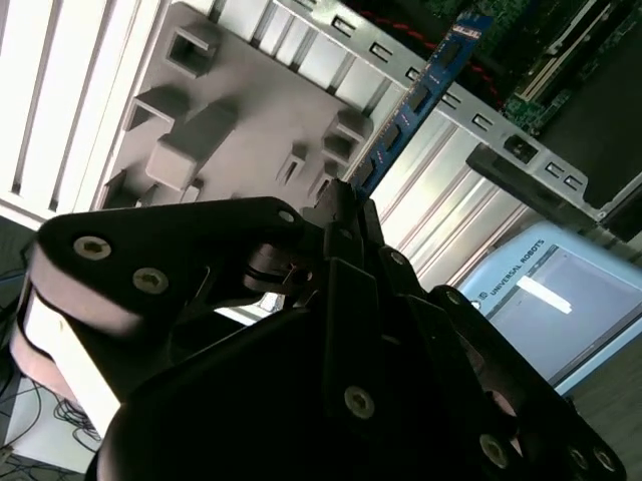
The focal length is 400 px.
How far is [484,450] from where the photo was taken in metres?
0.067

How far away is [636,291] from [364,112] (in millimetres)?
370

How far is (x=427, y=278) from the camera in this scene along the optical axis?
0.467 meters

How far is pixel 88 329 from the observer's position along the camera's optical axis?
0.230 feet

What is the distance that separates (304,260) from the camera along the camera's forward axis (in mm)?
112

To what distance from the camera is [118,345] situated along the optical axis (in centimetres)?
7.0

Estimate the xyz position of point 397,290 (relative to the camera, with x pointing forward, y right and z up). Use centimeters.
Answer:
(11.1, 2.2, -1.5)

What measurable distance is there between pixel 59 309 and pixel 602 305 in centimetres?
54.4

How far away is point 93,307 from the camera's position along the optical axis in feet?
0.223

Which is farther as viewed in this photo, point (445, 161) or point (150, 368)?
point (445, 161)

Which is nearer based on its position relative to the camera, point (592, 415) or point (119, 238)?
point (119, 238)

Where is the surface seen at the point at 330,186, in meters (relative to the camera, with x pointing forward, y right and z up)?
(0.158, 0.004, 0.020)

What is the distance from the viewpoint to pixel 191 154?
25.4 cm

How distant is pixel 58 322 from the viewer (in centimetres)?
7.1

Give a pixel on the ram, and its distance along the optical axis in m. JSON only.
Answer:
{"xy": [421, 100], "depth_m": 0.148}

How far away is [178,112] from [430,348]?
0.333 m

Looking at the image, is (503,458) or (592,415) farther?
(592,415)

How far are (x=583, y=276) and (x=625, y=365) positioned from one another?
1.724 meters
